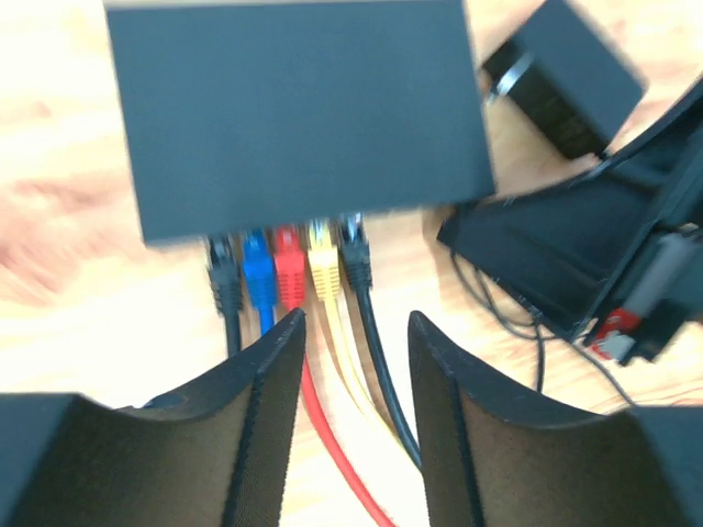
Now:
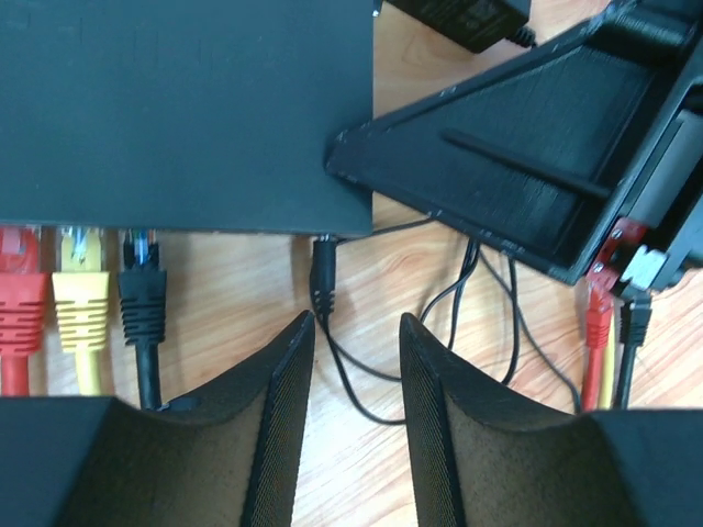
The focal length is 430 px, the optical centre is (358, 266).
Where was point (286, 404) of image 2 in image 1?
on the gripper
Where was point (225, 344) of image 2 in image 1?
hidden
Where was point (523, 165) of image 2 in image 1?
moved
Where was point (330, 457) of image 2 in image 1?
hidden
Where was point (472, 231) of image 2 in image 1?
moved
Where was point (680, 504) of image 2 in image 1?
on the gripper
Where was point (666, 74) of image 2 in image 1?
moved
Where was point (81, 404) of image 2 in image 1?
on the gripper
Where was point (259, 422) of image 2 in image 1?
on the gripper
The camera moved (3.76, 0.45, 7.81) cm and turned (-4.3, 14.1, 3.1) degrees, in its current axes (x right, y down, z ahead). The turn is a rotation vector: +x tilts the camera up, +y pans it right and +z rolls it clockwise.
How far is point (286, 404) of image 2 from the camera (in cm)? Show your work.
Match in image 1: it moves with the camera, so can't triangulate
Estimated depth ~ 9.0 cm
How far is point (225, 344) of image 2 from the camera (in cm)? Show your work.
Match in image 1: hidden, so can't triangulate
Estimated depth ~ 15.0 cm
